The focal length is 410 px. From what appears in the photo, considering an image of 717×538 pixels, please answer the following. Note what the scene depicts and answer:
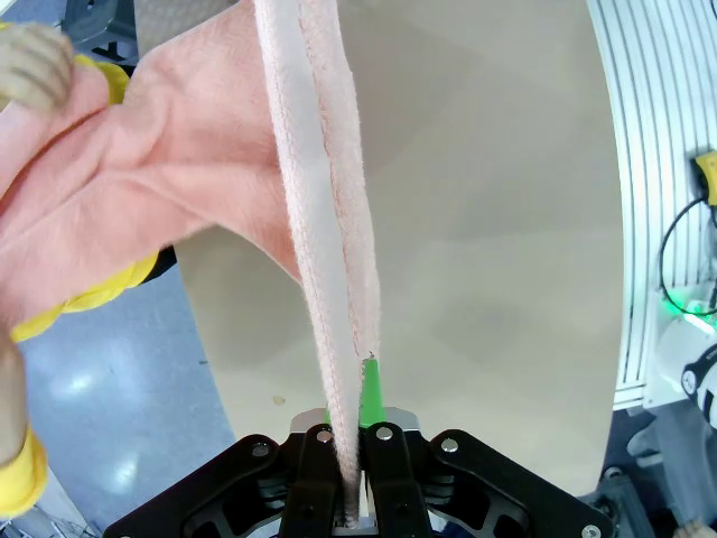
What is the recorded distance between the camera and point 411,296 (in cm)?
50.2

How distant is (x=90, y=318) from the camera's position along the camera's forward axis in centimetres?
171.8

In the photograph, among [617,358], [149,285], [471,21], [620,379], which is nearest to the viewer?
[471,21]

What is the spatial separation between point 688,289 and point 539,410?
1.230ft

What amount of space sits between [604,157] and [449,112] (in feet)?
0.645

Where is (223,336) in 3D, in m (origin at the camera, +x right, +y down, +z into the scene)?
(-0.195, 0.089, 0.566)

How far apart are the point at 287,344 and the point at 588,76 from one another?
0.523 meters

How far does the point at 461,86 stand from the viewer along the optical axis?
16.51 inches

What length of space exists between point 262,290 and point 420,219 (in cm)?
22.7

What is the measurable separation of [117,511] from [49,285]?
2914 mm

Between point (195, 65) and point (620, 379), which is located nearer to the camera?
point (195, 65)

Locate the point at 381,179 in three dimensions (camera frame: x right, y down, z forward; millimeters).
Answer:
(28, -112, 466)

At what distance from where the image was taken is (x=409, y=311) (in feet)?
1.665

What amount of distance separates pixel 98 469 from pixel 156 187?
2661mm

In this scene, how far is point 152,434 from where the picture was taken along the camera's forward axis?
6.134 feet

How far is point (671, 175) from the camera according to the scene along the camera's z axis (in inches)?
20.27

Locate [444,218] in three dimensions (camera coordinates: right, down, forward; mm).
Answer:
(102, -67, 467)

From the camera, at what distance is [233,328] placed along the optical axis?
1.834ft

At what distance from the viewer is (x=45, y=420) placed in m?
2.108

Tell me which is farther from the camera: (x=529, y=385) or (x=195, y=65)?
(x=529, y=385)

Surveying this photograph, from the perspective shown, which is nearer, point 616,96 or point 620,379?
point 616,96

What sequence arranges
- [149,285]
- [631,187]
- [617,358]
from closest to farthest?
[617,358] → [631,187] → [149,285]

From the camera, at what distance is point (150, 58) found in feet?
1.400
